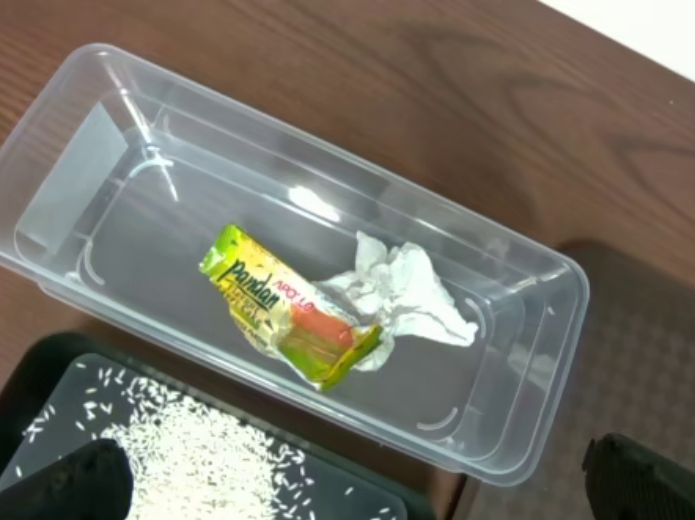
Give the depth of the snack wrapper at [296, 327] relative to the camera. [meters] ~0.336 meters
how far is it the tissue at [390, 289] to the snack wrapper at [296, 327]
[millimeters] ~67 millimeters
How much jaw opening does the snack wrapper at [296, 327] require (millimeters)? ~56 millimeters
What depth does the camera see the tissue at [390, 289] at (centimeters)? ~33.9 centimeters
